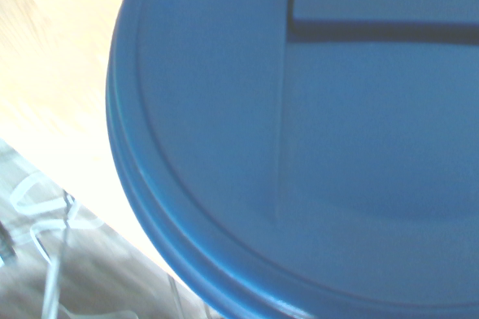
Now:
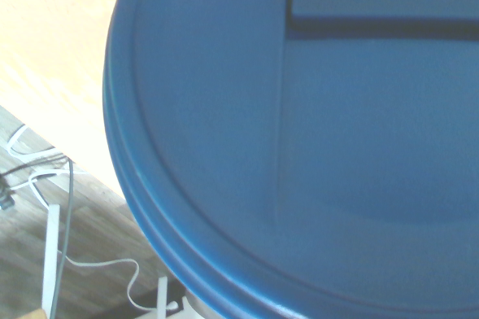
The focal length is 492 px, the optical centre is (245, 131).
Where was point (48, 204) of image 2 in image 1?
[50, 258]
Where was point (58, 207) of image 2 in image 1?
[60, 260]
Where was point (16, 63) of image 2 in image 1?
[10, 94]
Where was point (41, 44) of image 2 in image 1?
[34, 75]
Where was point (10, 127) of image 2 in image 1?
[14, 178]
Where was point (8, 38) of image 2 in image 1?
[3, 69]
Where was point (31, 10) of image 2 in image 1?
[24, 43]
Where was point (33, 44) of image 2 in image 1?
[26, 75]
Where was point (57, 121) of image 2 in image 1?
[48, 150]
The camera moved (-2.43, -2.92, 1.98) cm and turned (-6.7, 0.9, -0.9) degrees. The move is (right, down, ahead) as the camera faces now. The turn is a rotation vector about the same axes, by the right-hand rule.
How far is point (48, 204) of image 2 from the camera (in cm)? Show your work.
Match in image 1: (50, 258)
Lens distortion: small
Corrected for the turn = (50, 258) rotated by (6.7, -0.9, 0.9) degrees = (44, 196)
Shift in y = 196 − 204 = -8 px, too small to triangulate
Depth ≈ 158.6 cm
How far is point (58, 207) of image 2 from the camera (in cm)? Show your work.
Match in image 1: (60, 260)
Lens distortion: small
Corrected for the turn = (60, 260) rotated by (6.7, -0.9, 0.9) degrees = (54, 198)
Shift in y = 198 − 207 = -9 px, too small to triangulate
Depth ≈ 158.1 cm
